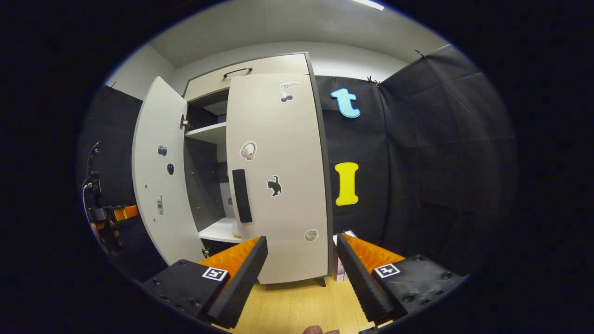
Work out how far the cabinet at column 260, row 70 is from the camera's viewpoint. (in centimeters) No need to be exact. 41 cm from the camera.
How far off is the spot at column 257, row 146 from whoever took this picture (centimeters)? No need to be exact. Its depth is about 38 cm.
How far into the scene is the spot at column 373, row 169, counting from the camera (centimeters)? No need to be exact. The depth is 97 cm.
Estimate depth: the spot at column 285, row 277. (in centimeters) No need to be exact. It's roughly 39 cm from the lens.
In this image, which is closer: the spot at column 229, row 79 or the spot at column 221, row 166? The spot at column 229, row 79 is closer to the camera.
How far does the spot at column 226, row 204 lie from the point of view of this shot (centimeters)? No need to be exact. 72 cm, roughly.
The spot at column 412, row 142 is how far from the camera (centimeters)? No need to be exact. 72 cm.
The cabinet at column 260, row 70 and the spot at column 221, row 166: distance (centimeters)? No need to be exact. I get 57 cm.
